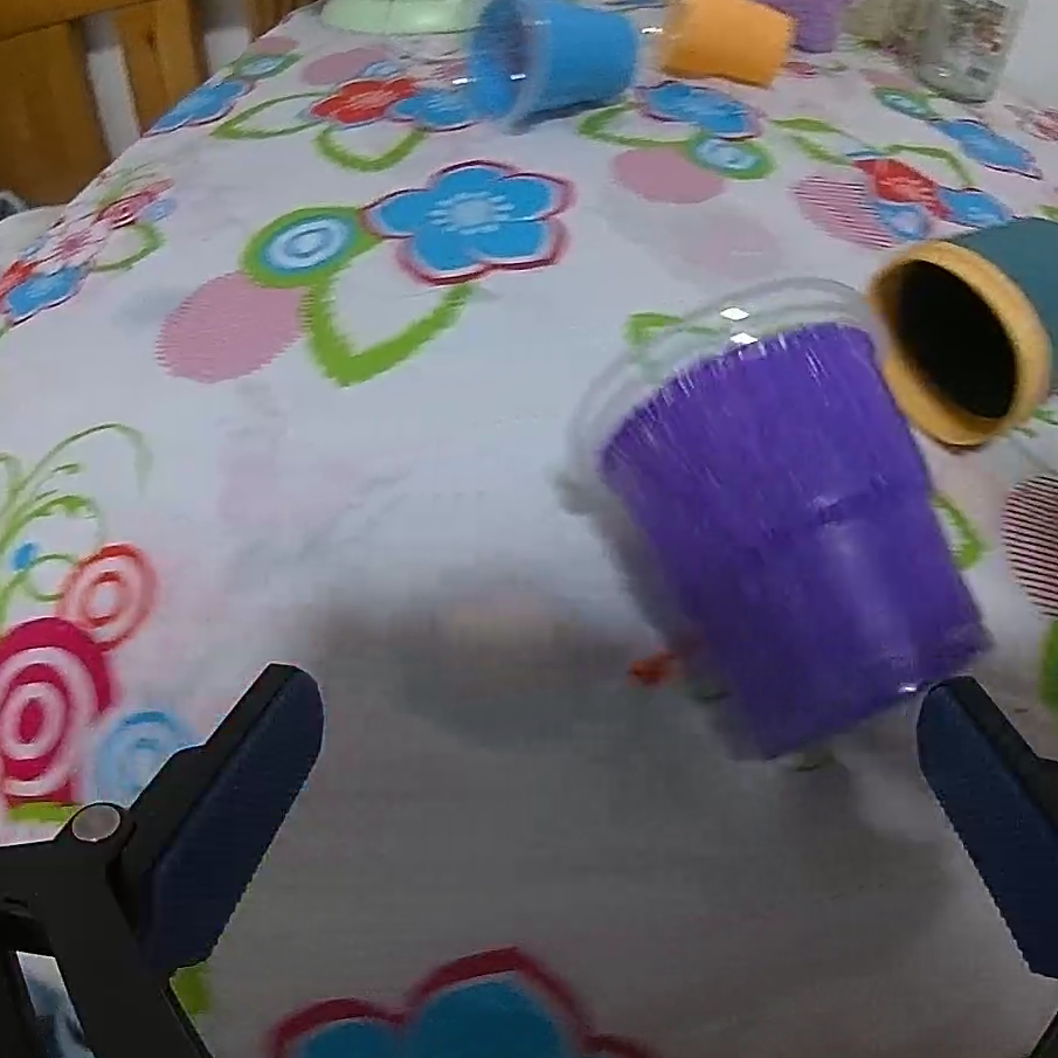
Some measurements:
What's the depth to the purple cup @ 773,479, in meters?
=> approx. 0.130 m
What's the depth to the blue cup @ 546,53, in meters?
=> approx. 0.295 m
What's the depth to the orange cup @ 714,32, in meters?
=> approx. 0.376 m
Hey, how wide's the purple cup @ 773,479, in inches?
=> approx. 2.3 in
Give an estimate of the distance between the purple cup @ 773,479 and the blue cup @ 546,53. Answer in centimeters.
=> approx. 26.2 cm
